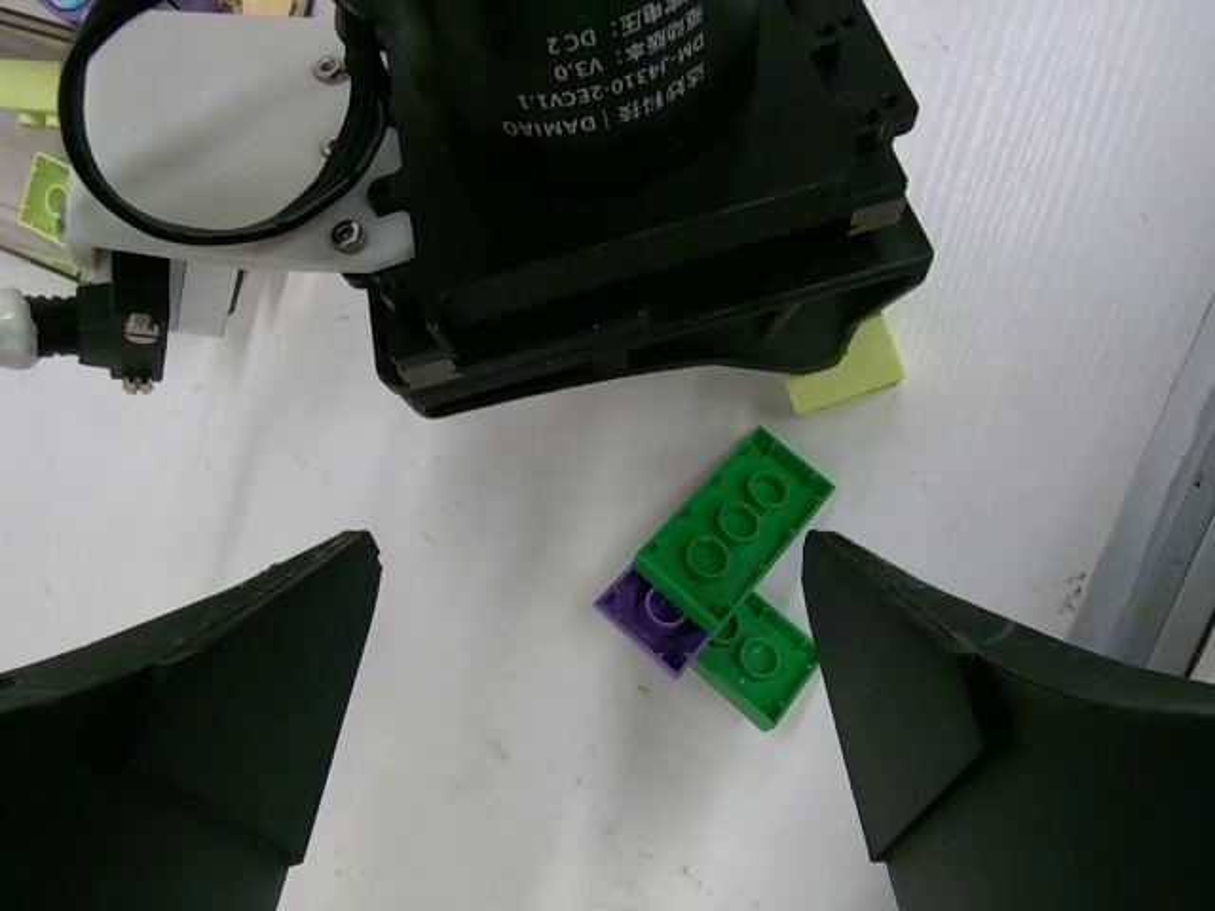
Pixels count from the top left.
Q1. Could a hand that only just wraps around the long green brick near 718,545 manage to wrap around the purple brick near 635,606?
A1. yes

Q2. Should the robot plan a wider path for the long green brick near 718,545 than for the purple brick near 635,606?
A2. yes

